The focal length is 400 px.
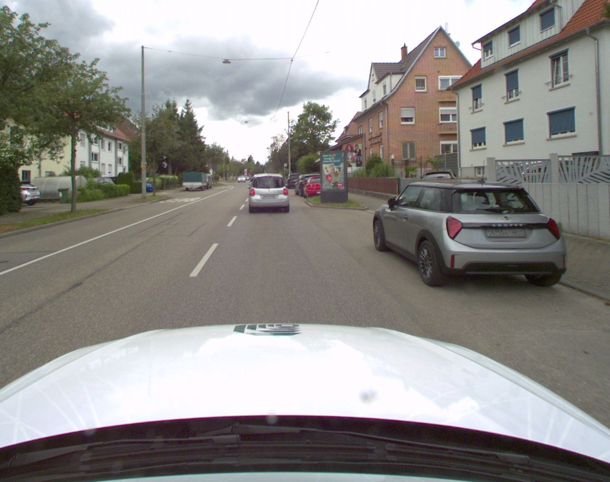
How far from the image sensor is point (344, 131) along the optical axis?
71102mm

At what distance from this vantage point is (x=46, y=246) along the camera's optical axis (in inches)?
343

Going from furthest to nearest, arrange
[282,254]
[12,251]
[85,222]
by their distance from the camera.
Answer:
1. [85,222]
2. [12,251]
3. [282,254]

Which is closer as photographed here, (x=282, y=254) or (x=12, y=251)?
(x=282, y=254)

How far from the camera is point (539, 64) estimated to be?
71.0ft

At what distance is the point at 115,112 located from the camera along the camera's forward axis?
1689 centimetres

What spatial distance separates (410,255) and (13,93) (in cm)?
1174

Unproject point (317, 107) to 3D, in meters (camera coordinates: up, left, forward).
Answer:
(21.67, -1.98, 64.14)

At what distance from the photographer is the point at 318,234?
10170 mm

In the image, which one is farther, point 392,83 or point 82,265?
point 392,83

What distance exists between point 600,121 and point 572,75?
108 inches

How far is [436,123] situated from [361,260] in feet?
109

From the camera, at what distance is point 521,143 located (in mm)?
23663

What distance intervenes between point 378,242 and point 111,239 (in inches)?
251

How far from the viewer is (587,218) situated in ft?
29.9

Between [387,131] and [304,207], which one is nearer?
[304,207]

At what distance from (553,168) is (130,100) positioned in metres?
17.2

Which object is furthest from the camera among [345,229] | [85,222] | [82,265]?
[85,222]

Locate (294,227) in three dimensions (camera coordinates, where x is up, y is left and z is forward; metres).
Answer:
(0.38, 0.32, 11.36)

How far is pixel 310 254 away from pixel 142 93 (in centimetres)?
2276

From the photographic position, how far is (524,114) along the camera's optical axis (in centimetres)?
2309

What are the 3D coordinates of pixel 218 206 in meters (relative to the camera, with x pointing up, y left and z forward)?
(1.67, 4.26, 19.31)

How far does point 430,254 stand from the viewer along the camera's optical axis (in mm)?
5734
